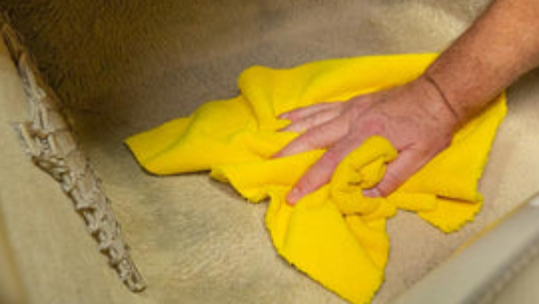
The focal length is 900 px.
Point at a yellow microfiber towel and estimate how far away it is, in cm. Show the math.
Position in the image: (342, 203)
Edge pixels: (130, 139), (482, 199)
Size in pixels = sqrt((482 - 130)^2 + (199 - 139)^2) = 357 px
Real size: about 34.0 cm
Depth = focal length * real size / size in pixels = 900 * 34.0 / 357 = 85.7 cm
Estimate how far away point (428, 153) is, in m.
0.864
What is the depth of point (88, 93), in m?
0.941
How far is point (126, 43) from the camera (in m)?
0.965
